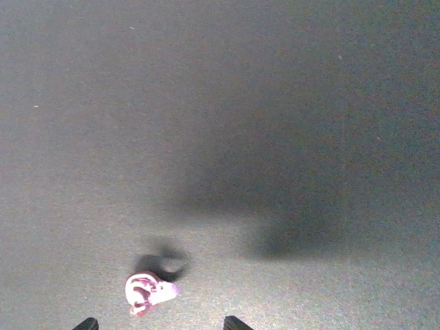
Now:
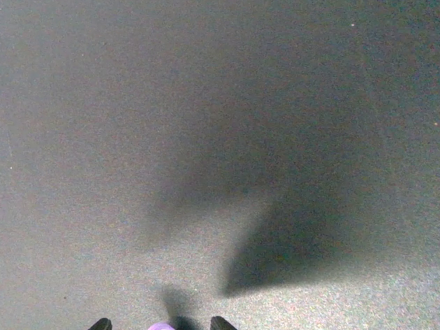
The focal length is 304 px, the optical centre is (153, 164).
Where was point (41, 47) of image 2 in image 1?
[95, 15]
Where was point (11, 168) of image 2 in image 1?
[34, 108]
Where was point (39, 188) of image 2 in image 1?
[55, 130]
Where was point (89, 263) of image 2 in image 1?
[80, 203]
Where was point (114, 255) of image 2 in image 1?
[106, 199]
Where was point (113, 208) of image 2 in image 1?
[117, 159]
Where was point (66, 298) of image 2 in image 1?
[49, 231]
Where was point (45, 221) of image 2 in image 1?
[51, 159]
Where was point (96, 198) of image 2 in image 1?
[104, 148]
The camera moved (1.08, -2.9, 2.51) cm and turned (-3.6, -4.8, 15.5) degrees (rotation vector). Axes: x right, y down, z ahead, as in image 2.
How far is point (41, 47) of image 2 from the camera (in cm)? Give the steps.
Same point in image 1: (95, 15)
Lens distortion: small
Corrected for the turn = (95, 15) rotated by (3.6, 4.8, -15.5) degrees = (79, 12)
Shift in x = 79 - 41 = 38 px
Pixels from centre = 79 - 153 = -74 px
Depth = (focal length * move right - pixels from centre * move ahead) / shift = (304 * 1.08 - (-74) * 2.51) / 38 = (328.32 - (-185.74)) / 38 = 514.06 / 38 = 13.5 cm
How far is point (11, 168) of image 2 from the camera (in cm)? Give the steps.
Same point in image 1: (34, 108)
Lens distortion: small
Corrected for the turn = (34, 108) rotated by (3.6, 4.8, -15.5) degrees = (48, 120)
Shift in y = 120 - 168 = -48 px
Pixels from centre = 120 - 164 = -44 px
Depth = (focal length * move down - pixels from centre * move ahead) / shift = (304 * (-2.9) - (-44) * 2.51) / (-48) = (-881.6 - (-110.44)) / (-48) = -771.16 / (-48) = 16.1 cm
